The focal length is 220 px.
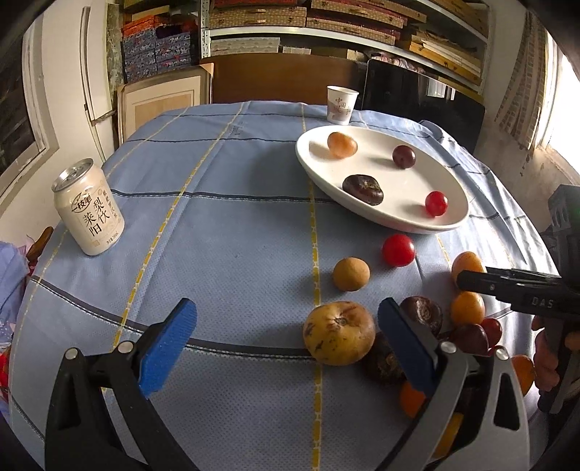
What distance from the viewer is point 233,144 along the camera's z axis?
0.345m

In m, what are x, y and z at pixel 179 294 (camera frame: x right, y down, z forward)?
(-0.088, 0.045, 0.163)

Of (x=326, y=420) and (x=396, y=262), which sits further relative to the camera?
(x=396, y=262)

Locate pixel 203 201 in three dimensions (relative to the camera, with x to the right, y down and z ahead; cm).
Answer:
(-9.6, -4.3, 24.2)

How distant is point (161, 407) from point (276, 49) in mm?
1456

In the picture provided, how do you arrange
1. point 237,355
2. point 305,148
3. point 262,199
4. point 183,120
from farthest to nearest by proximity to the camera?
point 183,120, point 305,148, point 262,199, point 237,355

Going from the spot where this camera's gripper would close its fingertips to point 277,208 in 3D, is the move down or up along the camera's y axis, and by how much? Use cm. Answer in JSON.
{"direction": "up", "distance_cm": 6.8}

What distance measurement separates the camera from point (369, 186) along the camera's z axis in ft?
0.755

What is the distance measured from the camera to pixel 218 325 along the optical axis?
150mm

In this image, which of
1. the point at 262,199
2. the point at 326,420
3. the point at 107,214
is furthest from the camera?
the point at 262,199

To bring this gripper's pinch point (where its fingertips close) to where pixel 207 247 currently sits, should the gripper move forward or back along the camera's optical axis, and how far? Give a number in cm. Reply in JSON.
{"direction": "forward", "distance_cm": 6.8}

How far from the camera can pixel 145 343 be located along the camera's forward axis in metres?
0.065

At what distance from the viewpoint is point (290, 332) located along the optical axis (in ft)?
0.494

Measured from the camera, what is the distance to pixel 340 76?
100.4 centimetres

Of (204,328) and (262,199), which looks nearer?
(204,328)

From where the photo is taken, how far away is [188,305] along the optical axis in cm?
9.9

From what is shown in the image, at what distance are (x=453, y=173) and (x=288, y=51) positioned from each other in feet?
3.789

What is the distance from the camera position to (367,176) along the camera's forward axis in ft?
0.788

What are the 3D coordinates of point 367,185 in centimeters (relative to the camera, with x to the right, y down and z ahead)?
(8.8, -5.9, 23.0)

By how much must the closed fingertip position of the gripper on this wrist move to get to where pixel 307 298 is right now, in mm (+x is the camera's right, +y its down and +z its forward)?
(16, 12, 40)

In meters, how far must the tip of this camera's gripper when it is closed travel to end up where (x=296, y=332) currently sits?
0.039

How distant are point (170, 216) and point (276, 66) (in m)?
1.197

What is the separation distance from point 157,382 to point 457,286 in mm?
253

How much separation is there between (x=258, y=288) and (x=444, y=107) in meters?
1.568

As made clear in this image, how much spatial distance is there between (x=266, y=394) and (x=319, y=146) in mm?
313

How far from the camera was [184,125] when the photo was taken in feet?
1.340

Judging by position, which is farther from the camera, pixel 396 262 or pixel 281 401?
pixel 396 262
